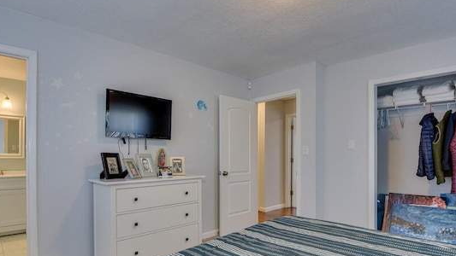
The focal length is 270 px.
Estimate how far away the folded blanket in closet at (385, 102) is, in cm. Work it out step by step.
Opposite edges: (377, 101), (393, 101)
Real size ≈ 22.4 cm
Size in the image = 393 - 377 = 16 px
Distance from the camera = focal length · real size / size in the image = 270 · 22.4 / 16 = 378.0 cm
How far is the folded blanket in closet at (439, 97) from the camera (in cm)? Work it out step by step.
Opposite edges: (425, 100), (454, 95)
Real size ≈ 34.4 cm
Size in the image = √((454 - 425)² + (100 - 95)²) = 29 px
Distance from the camera = focal length · real size / size in the image = 270 · 34.4 / 29 = 320.3 cm
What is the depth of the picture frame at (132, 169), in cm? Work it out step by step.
Opposite edges: (127, 157), (137, 178)
Real size ≈ 23.0 cm
Size in the image = √((137 - 127)² + (178 - 157)²) = 23 px
Distance from the camera = focal length · real size / size in the image = 270 · 23.0 / 23 = 270.0 cm
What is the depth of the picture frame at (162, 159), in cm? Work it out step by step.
Opposite edges: (162, 147), (162, 167)
Real size ≈ 23.5 cm
Size in the image = 167 - 147 = 20 px
Distance from the camera = focal length · real size / size in the image = 270 · 23.5 / 20 = 317.2 cm
